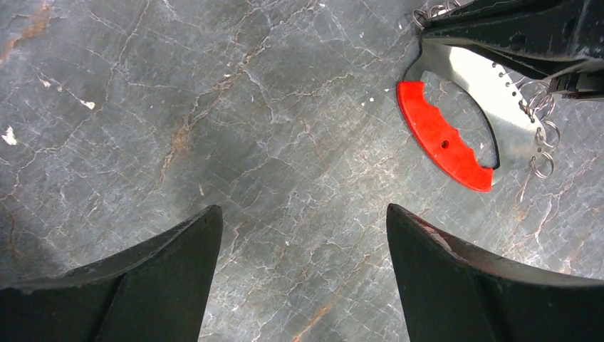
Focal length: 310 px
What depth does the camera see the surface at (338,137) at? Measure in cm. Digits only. 22.2
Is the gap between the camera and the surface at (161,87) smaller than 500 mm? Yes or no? Yes
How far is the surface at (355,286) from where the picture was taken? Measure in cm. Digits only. 24.5
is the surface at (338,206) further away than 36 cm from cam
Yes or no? No
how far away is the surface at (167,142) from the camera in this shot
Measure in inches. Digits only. 7.8
